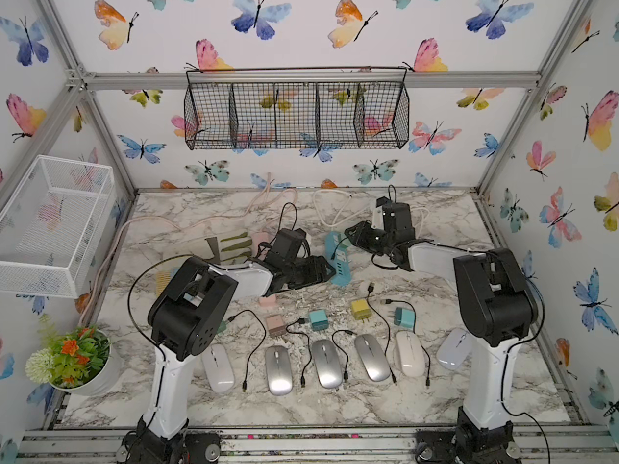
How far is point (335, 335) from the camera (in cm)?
91.8
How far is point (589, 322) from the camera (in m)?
0.83
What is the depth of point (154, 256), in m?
1.07
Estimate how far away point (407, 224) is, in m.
0.83
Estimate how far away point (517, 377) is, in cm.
85.6
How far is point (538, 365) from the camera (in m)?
0.87
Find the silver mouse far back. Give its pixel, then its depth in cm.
(372, 360), 86.7 cm
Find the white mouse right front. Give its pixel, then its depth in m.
(410, 354), 0.860 m
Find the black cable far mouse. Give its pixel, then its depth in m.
(370, 288), 0.999 m
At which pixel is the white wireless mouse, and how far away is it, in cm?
(218, 363), 85.5 cm
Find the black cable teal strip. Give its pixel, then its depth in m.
(423, 348), 0.891 m
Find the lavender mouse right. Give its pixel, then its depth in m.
(456, 345), 0.881 m
